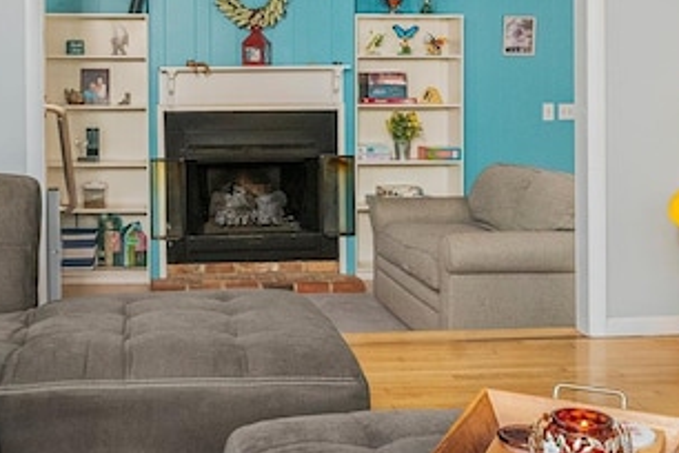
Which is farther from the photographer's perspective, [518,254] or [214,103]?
[214,103]

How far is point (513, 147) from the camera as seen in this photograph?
9944mm

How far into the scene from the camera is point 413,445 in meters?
2.30

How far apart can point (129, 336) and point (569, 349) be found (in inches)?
87.5

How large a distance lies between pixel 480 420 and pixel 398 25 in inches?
300

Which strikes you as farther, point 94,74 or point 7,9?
point 94,74

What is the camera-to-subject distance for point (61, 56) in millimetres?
9520

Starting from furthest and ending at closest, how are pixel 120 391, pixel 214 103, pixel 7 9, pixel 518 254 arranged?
pixel 214 103
pixel 518 254
pixel 7 9
pixel 120 391

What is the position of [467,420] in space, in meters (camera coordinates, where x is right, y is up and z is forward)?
(0.21, -0.32, 2.26)

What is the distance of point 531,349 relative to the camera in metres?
5.03

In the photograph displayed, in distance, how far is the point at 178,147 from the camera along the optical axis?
9500mm

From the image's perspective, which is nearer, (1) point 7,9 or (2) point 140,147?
(1) point 7,9

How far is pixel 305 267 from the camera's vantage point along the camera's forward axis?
9726 millimetres

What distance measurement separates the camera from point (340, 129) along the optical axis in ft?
31.5

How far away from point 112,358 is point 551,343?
8.13ft

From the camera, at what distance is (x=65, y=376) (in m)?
2.98

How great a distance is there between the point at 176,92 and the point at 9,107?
4.50 metres

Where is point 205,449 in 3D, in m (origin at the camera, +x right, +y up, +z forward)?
(-0.29, -0.48, 2.94)

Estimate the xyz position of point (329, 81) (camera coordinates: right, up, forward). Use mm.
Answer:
(-70, 1026, 9577)

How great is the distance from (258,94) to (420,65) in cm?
122

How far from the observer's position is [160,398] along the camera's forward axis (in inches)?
116

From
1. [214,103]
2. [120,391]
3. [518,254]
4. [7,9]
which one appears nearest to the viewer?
[120,391]

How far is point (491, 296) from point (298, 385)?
11.7 ft
